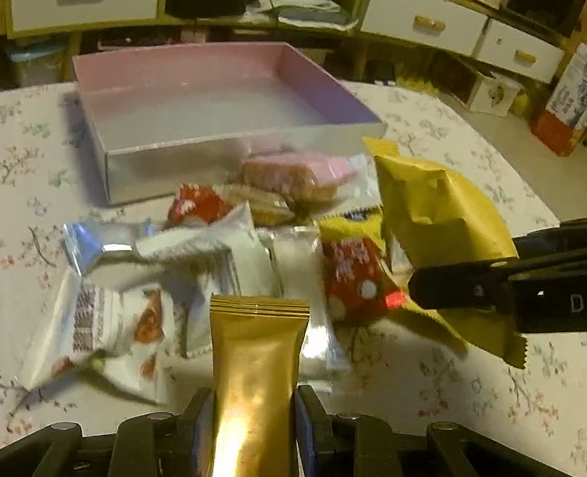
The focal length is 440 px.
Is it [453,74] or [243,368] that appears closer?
[243,368]

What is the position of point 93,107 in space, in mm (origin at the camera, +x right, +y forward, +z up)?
(-196, 397, 137)

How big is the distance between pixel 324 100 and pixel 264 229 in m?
0.237

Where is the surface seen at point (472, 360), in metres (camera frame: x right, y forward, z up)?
(0.126, 0.280, -0.081)

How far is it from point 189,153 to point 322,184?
96mm

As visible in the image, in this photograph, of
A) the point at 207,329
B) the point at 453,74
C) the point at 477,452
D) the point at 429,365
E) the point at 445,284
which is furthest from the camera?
the point at 453,74

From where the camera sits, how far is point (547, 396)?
27.2 cm

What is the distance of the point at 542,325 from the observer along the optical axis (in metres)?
0.121

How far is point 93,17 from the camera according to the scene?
0.901 meters

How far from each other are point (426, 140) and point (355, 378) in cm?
34.9

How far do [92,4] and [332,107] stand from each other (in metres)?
0.793

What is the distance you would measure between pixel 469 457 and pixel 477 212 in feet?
0.411

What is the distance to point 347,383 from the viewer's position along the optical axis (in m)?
0.245

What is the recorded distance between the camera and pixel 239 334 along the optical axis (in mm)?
160

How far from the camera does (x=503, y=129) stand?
1516mm

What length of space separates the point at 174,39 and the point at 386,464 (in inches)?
47.02

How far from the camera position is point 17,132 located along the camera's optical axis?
353mm

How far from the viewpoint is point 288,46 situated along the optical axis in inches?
19.54

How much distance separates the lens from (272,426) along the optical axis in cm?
13.3

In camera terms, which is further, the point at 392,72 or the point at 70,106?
the point at 392,72

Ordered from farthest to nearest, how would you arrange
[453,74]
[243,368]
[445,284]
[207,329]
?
[453,74] → [207,329] → [445,284] → [243,368]

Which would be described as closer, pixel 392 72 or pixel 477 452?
pixel 477 452

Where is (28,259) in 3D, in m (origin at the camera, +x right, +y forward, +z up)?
(-0.178, 0.259, -0.010)
